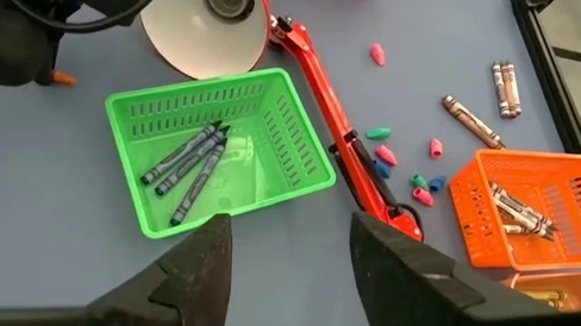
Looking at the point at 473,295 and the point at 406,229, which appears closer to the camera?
the point at 473,295

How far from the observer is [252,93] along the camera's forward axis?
34.4cm

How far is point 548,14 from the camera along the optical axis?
2.589 meters

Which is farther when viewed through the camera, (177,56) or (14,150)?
(177,56)

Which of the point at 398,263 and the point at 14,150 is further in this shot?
the point at 14,150

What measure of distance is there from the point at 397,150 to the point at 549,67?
29.8 centimetres

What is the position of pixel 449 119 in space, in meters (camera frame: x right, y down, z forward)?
(0.183, -0.050, 0.470)

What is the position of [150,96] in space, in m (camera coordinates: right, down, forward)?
(-0.106, -0.050, 0.287)

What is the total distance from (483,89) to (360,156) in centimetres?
26.0

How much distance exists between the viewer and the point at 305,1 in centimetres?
47.3

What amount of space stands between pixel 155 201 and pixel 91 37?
0.571 ft

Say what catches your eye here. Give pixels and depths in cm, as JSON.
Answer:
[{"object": "red desk lamp", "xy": [208, 6], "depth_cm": 37.9}, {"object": "green slotted plastic tray", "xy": [220, 148], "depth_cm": 33.8}]

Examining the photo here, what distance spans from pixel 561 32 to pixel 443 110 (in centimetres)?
264.3

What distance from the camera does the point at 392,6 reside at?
52.6cm

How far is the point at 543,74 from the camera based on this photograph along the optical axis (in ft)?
1.849

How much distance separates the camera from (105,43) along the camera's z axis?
0.352 metres

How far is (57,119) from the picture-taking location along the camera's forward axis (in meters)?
0.306

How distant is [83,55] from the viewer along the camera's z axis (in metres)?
0.339
